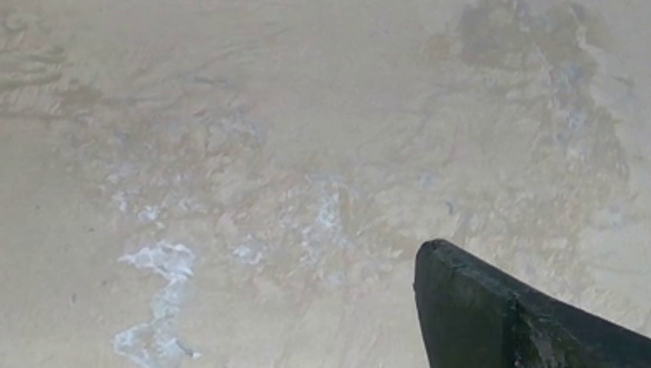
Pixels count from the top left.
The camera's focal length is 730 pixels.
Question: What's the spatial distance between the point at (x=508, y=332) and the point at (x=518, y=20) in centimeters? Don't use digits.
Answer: thirty-four centimetres

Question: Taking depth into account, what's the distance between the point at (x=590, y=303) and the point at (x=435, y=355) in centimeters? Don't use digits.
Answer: twenty-four centimetres

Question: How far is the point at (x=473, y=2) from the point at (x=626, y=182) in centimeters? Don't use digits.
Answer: twelve centimetres

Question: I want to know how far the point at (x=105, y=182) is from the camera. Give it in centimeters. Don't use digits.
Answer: thirty-two centimetres

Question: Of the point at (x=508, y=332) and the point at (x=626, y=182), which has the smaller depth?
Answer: the point at (x=508, y=332)

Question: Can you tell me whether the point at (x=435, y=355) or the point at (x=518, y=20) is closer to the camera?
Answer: the point at (x=435, y=355)

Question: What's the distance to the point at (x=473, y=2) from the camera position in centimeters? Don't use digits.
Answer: forty-one centimetres

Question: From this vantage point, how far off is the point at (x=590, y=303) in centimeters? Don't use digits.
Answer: thirty-six centimetres

